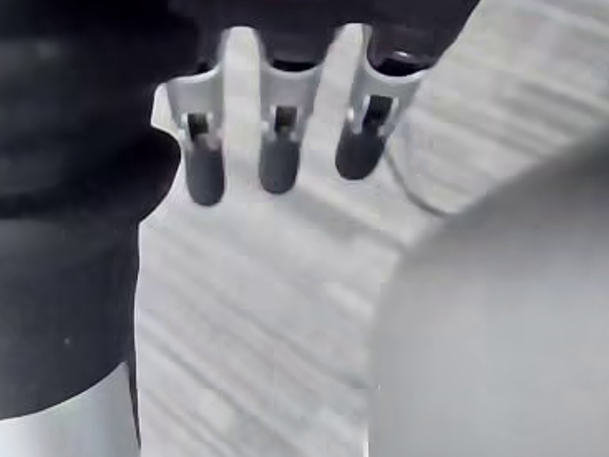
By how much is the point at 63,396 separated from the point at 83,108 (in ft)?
0.144

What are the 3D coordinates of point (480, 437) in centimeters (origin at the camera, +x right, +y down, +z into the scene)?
(5.4, 6.5, 15.5)

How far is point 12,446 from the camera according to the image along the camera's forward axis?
6.8 cm

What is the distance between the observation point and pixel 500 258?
19.2cm

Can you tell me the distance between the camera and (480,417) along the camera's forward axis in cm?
15.8

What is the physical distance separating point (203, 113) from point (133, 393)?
3.67 inches

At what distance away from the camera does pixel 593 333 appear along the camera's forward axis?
146 millimetres

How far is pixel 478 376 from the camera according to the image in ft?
0.538

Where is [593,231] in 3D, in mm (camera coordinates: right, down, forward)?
(91, 2, 168)

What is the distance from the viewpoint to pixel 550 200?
8.30 inches

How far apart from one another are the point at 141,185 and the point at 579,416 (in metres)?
0.134

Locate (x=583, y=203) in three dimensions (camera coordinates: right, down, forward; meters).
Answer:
(0.098, -0.008, 0.189)

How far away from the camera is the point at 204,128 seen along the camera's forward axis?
166 millimetres

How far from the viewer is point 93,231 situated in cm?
5.5

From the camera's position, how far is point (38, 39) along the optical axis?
43 millimetres
